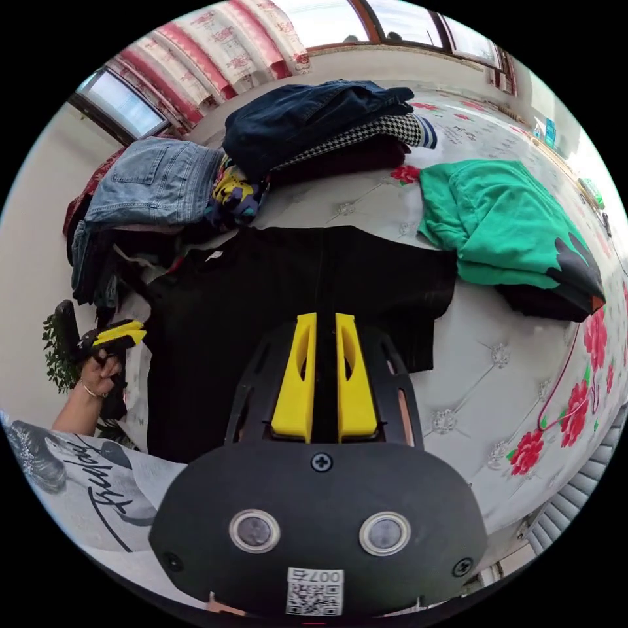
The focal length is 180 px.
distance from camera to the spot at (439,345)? 7.9in
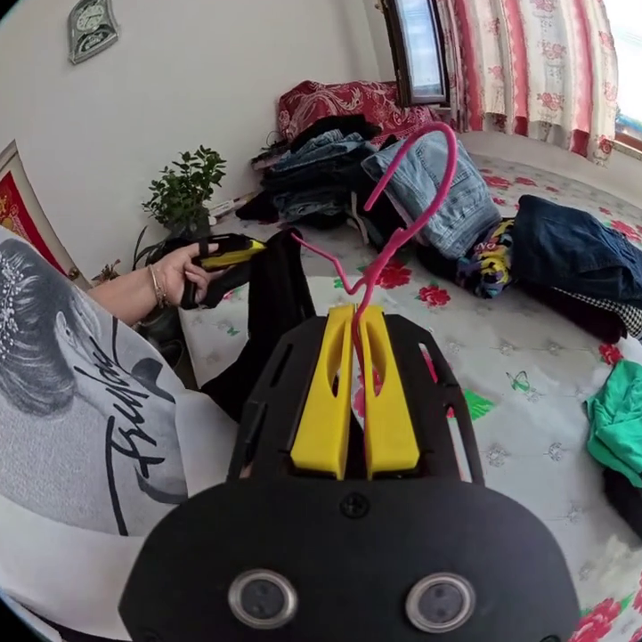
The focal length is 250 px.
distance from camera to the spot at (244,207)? 51.8in
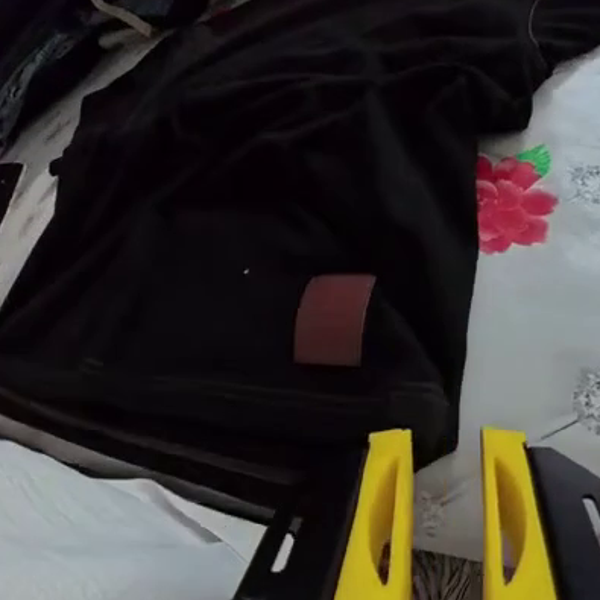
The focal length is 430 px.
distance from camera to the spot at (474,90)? 10.1in
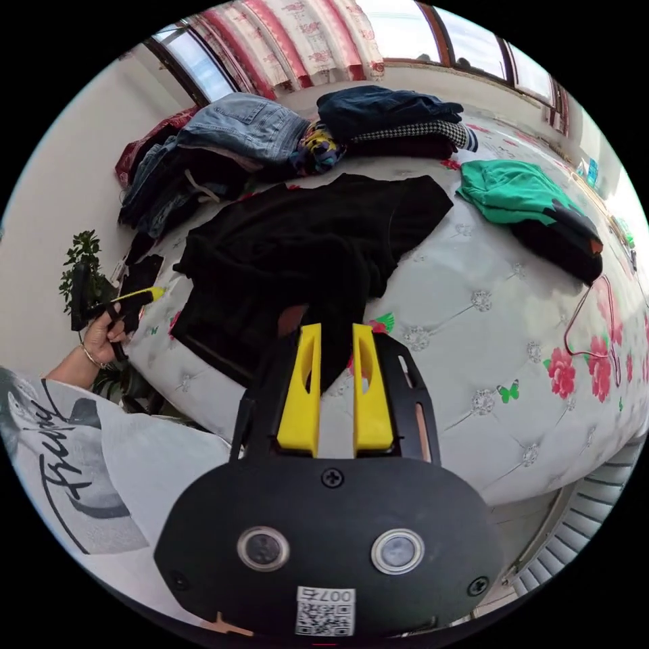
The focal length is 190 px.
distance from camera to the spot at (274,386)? 3.1in
